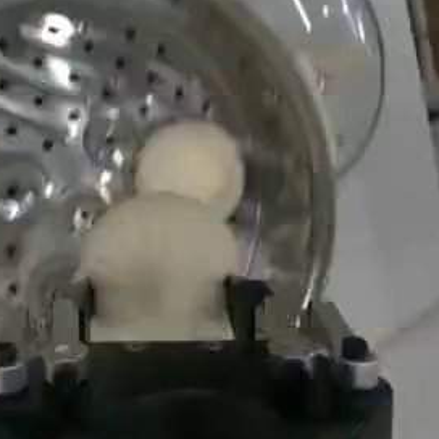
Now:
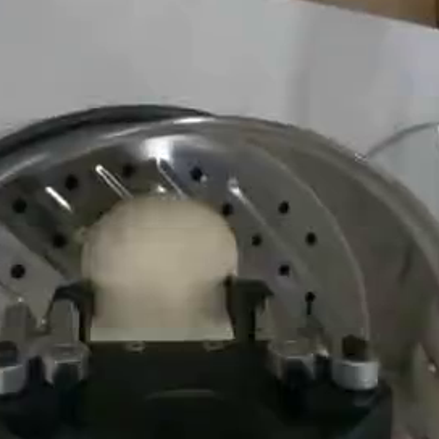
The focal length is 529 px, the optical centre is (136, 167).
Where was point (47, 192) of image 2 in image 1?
out of view
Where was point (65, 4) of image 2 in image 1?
out of view
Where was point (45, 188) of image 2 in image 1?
out of view
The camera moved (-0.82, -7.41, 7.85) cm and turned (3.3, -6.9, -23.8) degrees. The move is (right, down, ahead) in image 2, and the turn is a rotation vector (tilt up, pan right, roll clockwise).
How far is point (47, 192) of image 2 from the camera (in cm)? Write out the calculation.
Match in image 1: out of view, so can't triangulate
Estimated depth ~ 23.6 cm
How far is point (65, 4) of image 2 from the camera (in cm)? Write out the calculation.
Match in image 1: out of view, so can't triangulate
Estimated depth ~ 37.7 cm
